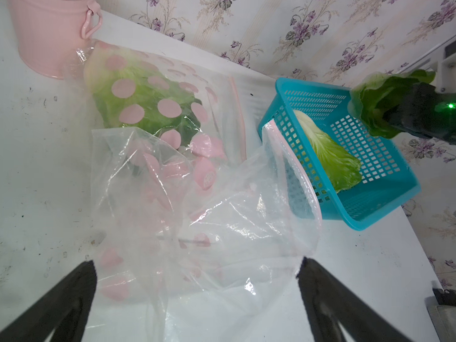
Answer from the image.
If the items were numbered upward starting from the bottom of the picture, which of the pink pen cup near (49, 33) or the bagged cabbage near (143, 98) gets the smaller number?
The bagged cabbage
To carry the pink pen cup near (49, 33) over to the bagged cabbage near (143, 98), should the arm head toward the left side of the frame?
No
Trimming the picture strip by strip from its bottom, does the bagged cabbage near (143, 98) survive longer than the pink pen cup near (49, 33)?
No
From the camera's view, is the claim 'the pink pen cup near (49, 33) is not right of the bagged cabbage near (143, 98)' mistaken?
No
